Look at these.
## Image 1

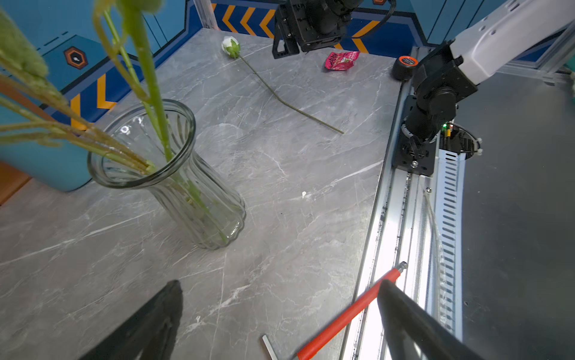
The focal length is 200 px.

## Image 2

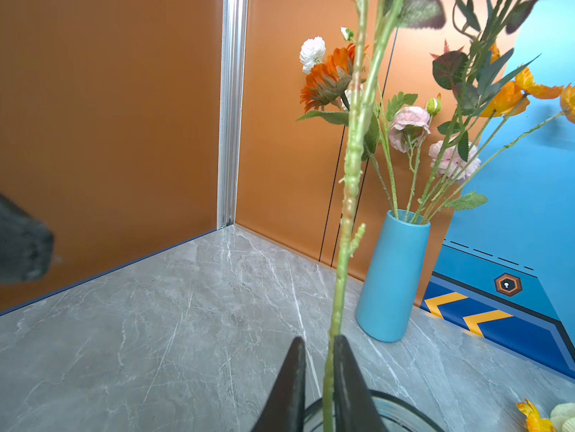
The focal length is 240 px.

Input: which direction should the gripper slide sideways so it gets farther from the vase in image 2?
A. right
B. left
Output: B
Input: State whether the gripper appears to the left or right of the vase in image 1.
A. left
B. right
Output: B
